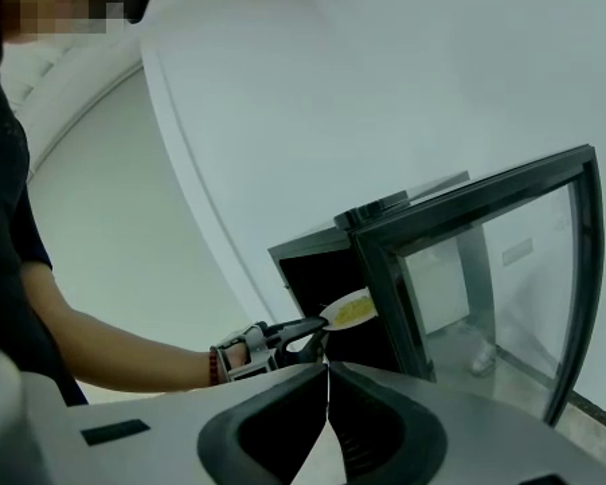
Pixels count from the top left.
1. From the camera, how far is pixel [426, 169]? Answer in mm. Roughly is fine.
Looks like 822 mm.
2. From the camera, how far is pixel [419, 94]? Answer in mm. Roughly is fine.
Looks like 721 mm.
3. From the camera, how far is pixel [469, 200]? Answer in mm. Roughly is fine.
Looks like 141 mm.
4. From the camera, how far is pixel [422, 102]? Answer in mm. Roughly is fine.
Looks like 727 mm.
5. From the camera, how far is pixel [289, 306]? Answer in mm. Roughly is fine.
Looks like 926 mm.
6. From the camera, how far is pixel [341, 116]? Answer in mm. Roughly is fine.
Looks like 842 mm.
7. What depth would a depth sensor at the camera report for pixel [270, 343]? Answer in mm. Roughly is fine.
Depth: 311 mm.
